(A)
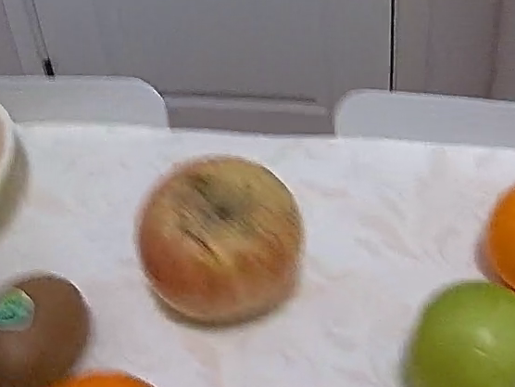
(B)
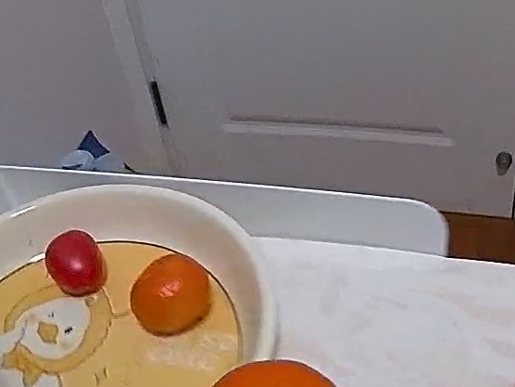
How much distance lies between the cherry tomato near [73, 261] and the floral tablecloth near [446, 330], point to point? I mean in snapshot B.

7 inches

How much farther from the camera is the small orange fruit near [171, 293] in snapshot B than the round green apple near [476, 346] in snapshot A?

3 inches

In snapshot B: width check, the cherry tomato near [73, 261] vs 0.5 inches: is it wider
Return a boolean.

True

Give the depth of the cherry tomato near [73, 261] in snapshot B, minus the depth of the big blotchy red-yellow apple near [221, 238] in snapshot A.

3 inches

